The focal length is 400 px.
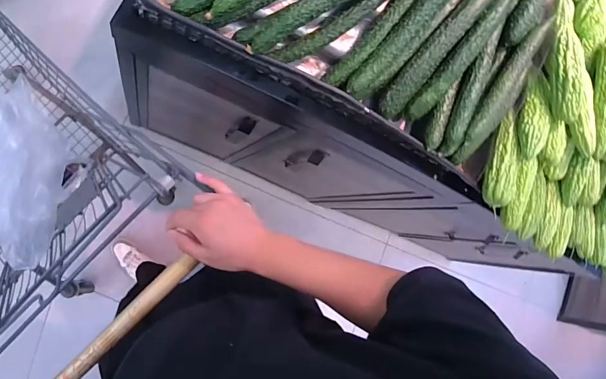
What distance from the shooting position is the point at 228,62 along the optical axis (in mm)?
630

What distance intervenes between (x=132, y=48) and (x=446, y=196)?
2.424ft

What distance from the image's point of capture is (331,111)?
704 mm

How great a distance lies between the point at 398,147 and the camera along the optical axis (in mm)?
752

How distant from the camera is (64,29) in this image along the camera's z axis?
1379mm

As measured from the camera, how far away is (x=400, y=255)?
1.910 m

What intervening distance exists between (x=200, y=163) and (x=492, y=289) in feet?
6.289

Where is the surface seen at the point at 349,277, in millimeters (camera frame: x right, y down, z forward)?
(51, 95, 421)

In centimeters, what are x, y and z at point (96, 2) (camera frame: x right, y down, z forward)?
(-90.4, -83.2, 145.3)

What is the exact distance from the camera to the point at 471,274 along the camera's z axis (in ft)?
6.891

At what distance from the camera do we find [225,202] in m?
0.473

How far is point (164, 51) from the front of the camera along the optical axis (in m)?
0.653

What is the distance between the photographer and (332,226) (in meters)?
1.807

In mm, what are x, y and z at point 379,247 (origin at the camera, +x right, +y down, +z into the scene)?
(369, 278, 1858)

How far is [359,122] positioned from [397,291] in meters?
0.384

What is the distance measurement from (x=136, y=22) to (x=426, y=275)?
0.578m

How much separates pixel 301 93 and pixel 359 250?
1.407m
